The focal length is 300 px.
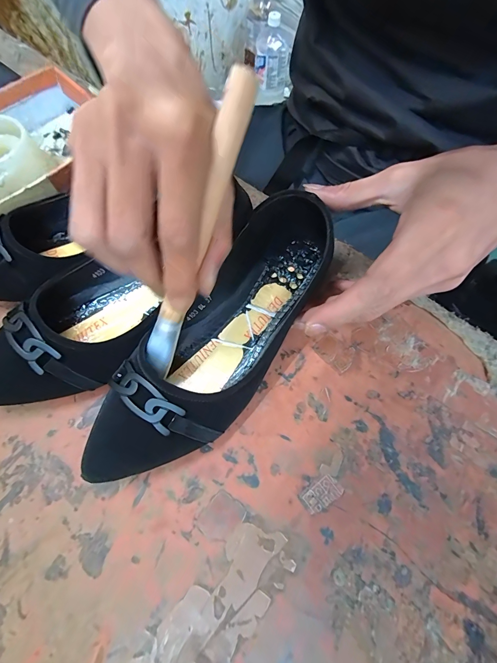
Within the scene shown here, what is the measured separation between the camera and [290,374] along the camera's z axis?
9.21 inches

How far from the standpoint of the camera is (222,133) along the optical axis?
14.2 centimetres

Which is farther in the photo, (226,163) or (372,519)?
(372,519)

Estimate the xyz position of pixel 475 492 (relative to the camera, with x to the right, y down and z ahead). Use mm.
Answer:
(152, 108, 202)

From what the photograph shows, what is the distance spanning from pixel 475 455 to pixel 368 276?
0.156 meters

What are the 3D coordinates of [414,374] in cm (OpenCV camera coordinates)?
(12.7, 3.3, 23.2)

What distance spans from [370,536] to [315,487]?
4.3 centimetres

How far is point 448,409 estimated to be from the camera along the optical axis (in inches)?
8.72

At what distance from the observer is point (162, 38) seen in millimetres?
174

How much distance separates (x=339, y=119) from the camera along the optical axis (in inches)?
12.48

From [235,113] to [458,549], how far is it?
280mm

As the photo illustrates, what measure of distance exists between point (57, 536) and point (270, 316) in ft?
0.686

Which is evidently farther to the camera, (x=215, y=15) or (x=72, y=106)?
(x=215, y=15)

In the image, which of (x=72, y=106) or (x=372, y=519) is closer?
(x=372, y=519)

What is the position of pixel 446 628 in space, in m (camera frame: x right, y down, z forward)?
(0.116, 0.173, 0.176)

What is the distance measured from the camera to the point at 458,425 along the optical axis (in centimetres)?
21.8

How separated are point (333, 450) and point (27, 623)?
21.3 centimetres

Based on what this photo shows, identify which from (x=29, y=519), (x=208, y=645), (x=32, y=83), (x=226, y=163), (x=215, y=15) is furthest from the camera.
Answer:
(x=215, y=15)

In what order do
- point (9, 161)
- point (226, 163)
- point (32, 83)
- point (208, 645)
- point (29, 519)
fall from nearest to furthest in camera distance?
point (226, 163) → point (208, 645) → point (29, 519) → point (9, 161) → point (32, 83)

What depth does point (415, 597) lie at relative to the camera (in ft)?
0.596

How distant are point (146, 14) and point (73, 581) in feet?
1.129

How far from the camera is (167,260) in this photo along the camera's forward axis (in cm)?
15.4

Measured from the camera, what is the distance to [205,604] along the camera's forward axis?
0.182 m
